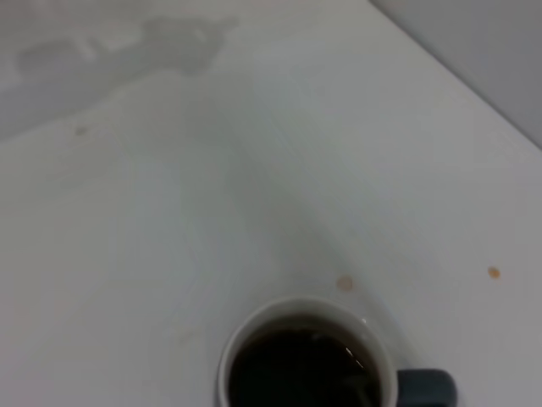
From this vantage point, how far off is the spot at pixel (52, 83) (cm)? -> 44.6
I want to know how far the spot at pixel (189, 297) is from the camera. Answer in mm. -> 339
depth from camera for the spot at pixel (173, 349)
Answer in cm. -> 32.0
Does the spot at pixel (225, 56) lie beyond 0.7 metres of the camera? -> No
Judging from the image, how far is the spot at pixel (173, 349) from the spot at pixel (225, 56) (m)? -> 0.273
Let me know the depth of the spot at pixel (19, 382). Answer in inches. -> 12.1
